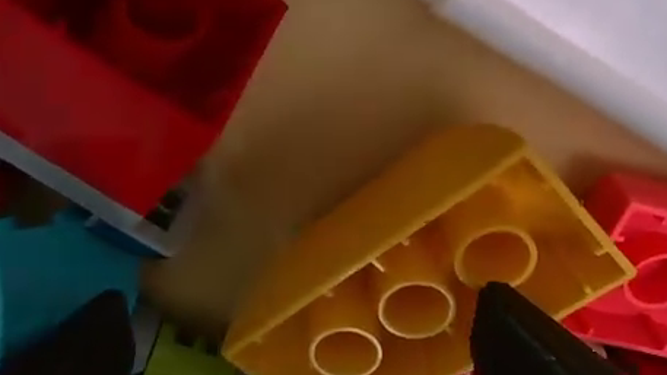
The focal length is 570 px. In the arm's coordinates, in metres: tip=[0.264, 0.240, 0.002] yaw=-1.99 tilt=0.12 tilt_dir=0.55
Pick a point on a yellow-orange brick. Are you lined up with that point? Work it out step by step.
Yellow-orange brick: pixel (412, 282)
Where the gripper would land: (307, 295)
Offset right in the picture ~ 0.018 m
Offset up in the picture ~ 0.007 m
Picture right, in the arm's axes = (cos(yaw), sin(yaw)) = (cos(-1.99), sin(-1.99)) = (-0.407, -0.913)
Picture up, in the arm's axes = (-sin(yaw), cos(yaw)) = (0.913, -0.407)
Move = offset right * picture right + offset up * picture up = 0.018 * (-0.407, -0.913) + 0.007 * (0.913, -0.407) = (-0.001, -0.019) m
Target = tip + move = (0.264, 0.240) + (-0.001, -0.019) = (0.263, 0.221) m
Length of the move = sqrt((-0.001)**2 + (-0.019)**2) = 0.019 m
Lined up (within 0.02 m)? 0.019 < 0.02, so yes
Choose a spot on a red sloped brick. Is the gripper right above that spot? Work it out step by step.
Red sloped brick: pixel (120, 85)
Where the gripper would land: (307, 295)
Offset right in the picture ~ -0.023 m
Offset up in the picture ~ 0.044 m
Picture right, in the arm's axes = (cos(yaw), sin(yaw)) = (cos(-1.99), sin(-1.99)) = (-0.407, -0.913)
Picture up, in the arm's axes = (-sin(yaw), cos(yaw)) = (0.913, -0.407)
Move = offset right * picture right + offset up * picture up = -0.023 * (-0.407, -0.913) + 0.044 * (0.913, -0.407) = (0.050, 0.003) m
Target = tip + move = (0.264, 0.240) + (0.050, 0.003) = (0.314, 0.243) m
Length of the move = sqrt(0.050**2 + 0.003**2) = 0.050 m
Lined up (within 0.02 m)? 0.050 >= 0.02, so no
